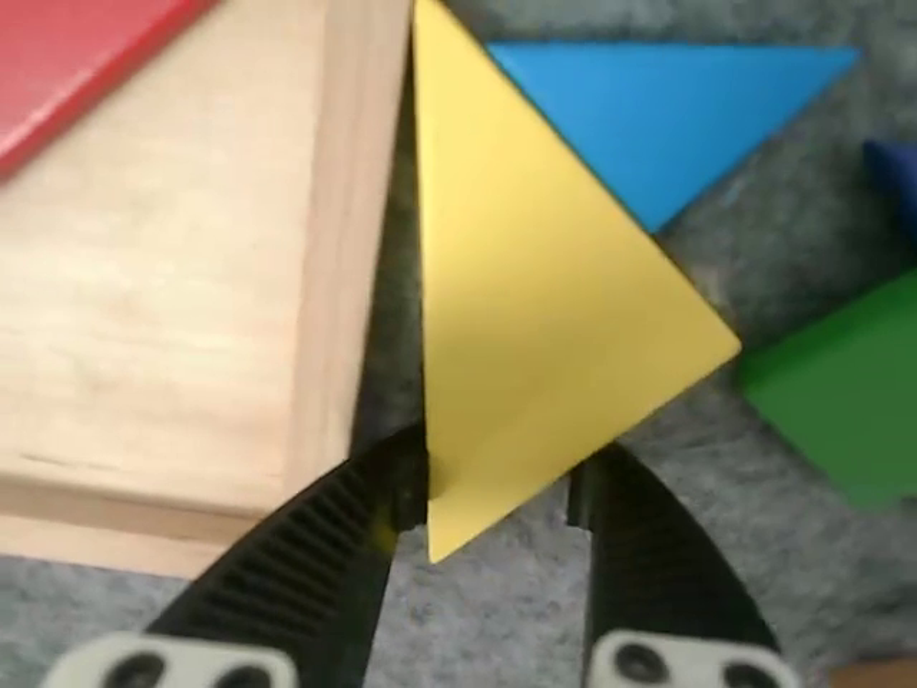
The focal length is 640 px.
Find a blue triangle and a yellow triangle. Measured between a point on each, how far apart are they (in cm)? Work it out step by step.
Blue triangle: at (674, 101), depth ≈ 8.6 cm
Yellow triangle: at (530, 301), depth ≈ 9.9 cm
Offset across the image ≈ 3.1 cm
Depth offset = 9.9 − 8.6 = 1.3 cm
Straight-line distance = √(offset across the image² + depth offset²) = √(3.1² + 1.3²) = 3.4 cm
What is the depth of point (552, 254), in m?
0.096
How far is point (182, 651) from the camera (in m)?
0.072
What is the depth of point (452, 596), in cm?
13.3
